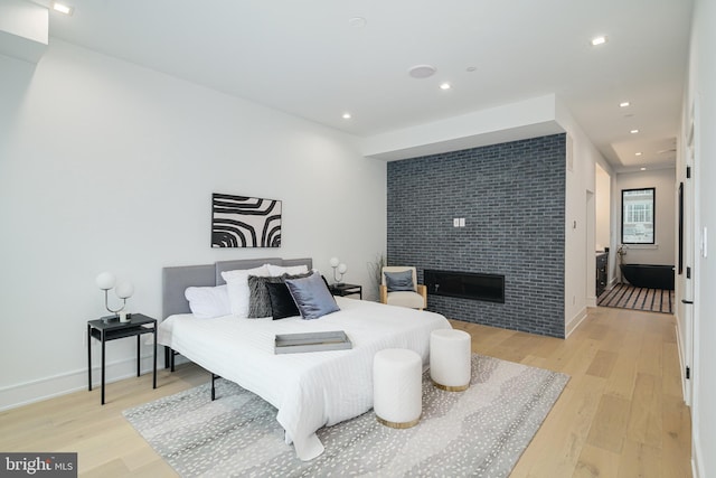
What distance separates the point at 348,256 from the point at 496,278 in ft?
7.17

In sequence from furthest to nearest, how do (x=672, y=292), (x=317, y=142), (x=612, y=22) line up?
(x=672, y=292) → (x=317, y=142) → (x=612, y=22)

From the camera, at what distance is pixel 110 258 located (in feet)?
10.6

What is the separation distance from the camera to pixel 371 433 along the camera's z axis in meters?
2.37

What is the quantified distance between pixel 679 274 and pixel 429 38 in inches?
155

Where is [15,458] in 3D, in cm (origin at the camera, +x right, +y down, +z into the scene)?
(-205, 131, 217)

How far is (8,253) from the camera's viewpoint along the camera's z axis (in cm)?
274

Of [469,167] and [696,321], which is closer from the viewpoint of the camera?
[696,321]

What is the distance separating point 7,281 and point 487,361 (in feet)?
13.8

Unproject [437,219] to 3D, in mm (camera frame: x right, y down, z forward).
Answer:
(1282, -305, 5805)

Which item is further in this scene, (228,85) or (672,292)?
(672,292)

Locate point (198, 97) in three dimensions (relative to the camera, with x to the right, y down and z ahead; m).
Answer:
(-1.68, -1.48, 3.81)

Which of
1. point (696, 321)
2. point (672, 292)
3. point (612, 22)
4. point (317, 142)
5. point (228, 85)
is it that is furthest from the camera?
point (672, 292)

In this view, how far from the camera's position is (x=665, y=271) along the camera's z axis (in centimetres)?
817

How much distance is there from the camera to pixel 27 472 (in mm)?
2037

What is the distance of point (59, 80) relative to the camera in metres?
2.96

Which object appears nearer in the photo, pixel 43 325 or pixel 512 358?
pixel 43 325

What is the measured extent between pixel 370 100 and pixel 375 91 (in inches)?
10.7

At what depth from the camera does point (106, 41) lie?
2988 millimetres

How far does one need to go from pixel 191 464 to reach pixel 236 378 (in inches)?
22.9

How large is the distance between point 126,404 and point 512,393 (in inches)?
121

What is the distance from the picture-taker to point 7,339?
276 centimetres

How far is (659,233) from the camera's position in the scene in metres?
8.87
